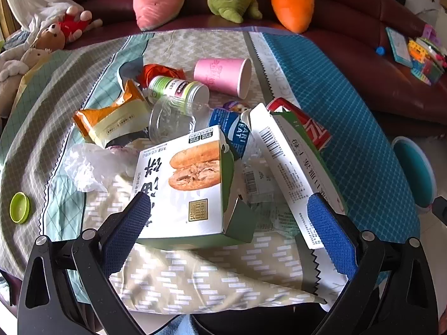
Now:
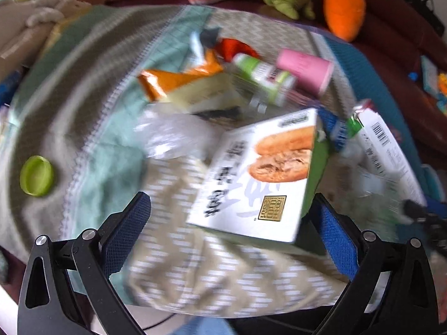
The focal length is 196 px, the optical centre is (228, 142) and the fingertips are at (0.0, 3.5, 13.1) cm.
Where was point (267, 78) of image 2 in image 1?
[176, 94]
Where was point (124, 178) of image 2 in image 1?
[74, 200]
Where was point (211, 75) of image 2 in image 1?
[122, 104]
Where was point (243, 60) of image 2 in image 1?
[156, 83]
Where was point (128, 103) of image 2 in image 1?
[77, 139]
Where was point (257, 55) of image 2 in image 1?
[176, 73]
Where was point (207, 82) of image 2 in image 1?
[119, 112]
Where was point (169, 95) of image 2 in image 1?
[94, 129]
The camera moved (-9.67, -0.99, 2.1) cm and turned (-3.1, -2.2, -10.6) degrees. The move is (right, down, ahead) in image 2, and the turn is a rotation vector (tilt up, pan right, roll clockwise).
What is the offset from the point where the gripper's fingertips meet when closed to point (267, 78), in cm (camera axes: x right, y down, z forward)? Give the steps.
In image 1: (176, 94)
Lens distortion: small
With the camera's turn undone = (176, 94) rotated by (3.1, 2.2, 10.6) degrees = (194, 75)
Disparity in x = 194 - 267 = -73 px
Pixels from centre = 194 - 228 = -34 px
Depth = (focal length * move right - pixels from centre * move ahead) / disparity = (196 * (-9.67) - (-34) * 2.1) / (-73) = (-1895.32 - (-71.4)) / (-73) = -1823.92 / (-73) = 25.0 cm
Right of the camera: about 5.3 cm
Down from the camera: about -8.6 cm
Offset = (right, down, depth) - fingertips = (5.3, -8.6, 25.0) - (0.0, 3.5, 13.1) = (5.3, -12.1, 11.9) cm
Would closing now pinch that exact spot? no
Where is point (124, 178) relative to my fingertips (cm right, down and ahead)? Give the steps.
In image 1: (74, 200)
Lens distortion: too large to triangulate
Depth by eye: about 17.4 cm
Right of the camera: about -10.4 cm
Down from the camera: about 3.6 cm
Offset = (right, down, depth) - fingertips = (-10.4, 3.6, 17.4) - (0.0, 3.5, 13.1) = (-10.4, 0.1, 4.3) cm
Would closing now pinch that exact spot? no
